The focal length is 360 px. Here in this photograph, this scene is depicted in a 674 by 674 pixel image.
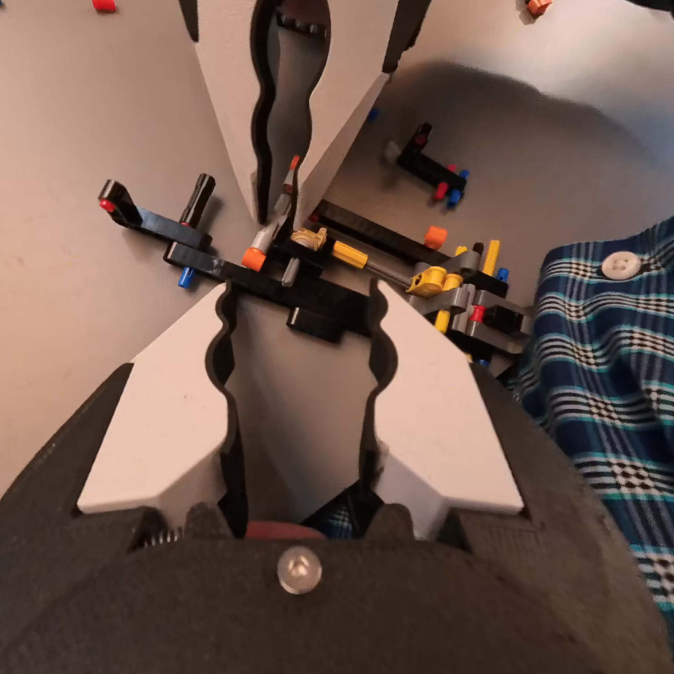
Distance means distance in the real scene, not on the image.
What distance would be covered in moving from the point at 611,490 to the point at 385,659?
0.269ft

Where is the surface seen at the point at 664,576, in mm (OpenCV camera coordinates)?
(69, 51, 88)

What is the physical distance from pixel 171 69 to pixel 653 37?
1.177ft

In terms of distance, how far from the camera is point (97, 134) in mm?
145

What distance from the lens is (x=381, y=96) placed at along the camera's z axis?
7.82 inches

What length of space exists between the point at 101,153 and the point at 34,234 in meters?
0.05

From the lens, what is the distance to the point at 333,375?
156 millimetres

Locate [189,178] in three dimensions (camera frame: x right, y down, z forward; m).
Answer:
(-0.069, -0.073, 0.154)

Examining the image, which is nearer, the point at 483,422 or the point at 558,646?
the point at 558,646

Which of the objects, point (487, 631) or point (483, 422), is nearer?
point (487, 631)

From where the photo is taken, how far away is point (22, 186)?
0.429 feet

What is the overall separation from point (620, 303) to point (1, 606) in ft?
0.53

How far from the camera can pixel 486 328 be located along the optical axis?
16.9 cm

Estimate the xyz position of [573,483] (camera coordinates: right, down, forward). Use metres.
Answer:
(0.041, 0.026, 0.070)

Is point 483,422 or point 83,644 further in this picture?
point 483,422

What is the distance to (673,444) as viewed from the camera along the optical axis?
0.322ft

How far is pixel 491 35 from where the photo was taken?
23.8cm

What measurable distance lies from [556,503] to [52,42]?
25.0cm

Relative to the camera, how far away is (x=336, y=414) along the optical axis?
153 mm

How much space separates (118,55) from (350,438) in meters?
0.21

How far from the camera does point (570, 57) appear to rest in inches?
10.06
